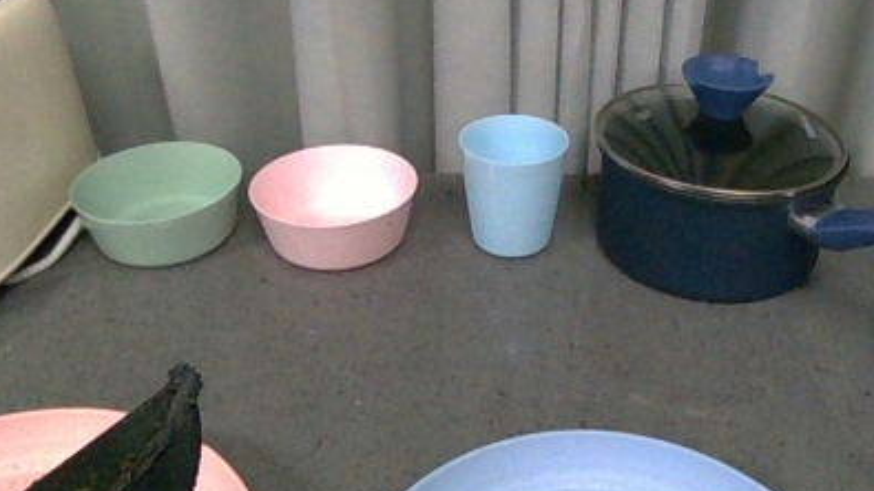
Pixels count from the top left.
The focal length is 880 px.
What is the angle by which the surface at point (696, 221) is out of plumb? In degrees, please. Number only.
5
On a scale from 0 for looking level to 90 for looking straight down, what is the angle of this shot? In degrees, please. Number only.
33
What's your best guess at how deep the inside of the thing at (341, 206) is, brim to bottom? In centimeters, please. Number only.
3.7
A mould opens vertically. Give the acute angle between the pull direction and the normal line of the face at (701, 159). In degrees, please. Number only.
2
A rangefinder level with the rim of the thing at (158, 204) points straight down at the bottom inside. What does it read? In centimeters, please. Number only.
3.4
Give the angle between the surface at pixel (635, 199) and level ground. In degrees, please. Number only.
84
